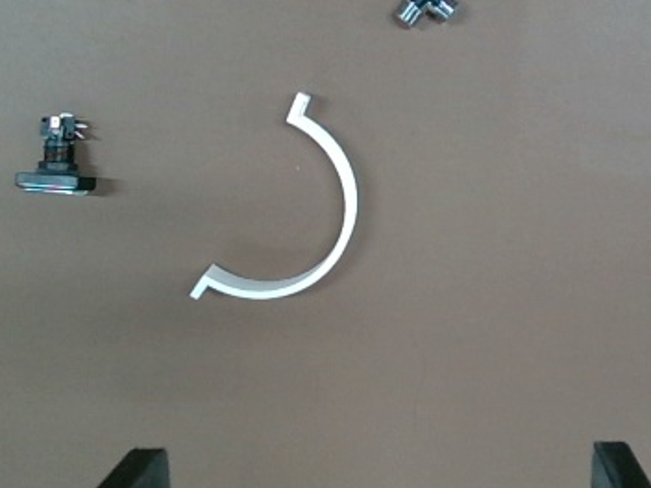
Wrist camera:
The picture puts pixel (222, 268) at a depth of 63 centimeters.
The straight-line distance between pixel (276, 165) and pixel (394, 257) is 13 centimeters.
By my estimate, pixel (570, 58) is 55 centimeters from the camera.
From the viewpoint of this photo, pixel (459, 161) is 59 centimeters away.
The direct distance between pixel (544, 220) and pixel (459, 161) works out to 9 centimeters.
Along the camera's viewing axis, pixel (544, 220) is 59 centimeters out.
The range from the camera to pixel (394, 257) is 61 centimeters.
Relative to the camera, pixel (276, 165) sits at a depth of 61 centimeters.
